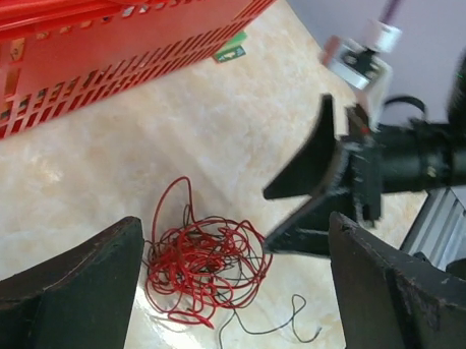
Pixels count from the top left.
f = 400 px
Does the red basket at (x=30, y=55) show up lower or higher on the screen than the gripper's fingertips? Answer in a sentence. In the image, the red basket at (x=30, y=55) appears higher than the gripper's fingertips.
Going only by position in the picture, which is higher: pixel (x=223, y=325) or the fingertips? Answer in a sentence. The fingertips are higher in the picture.
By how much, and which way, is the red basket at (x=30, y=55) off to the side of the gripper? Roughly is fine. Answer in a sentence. Measured sideways from the fingers, the position of the red basket is 13 cm to the left.
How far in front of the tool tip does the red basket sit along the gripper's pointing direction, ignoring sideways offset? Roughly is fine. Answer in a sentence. The gripper's remaining advance to be level with the red basket is 14 cm.
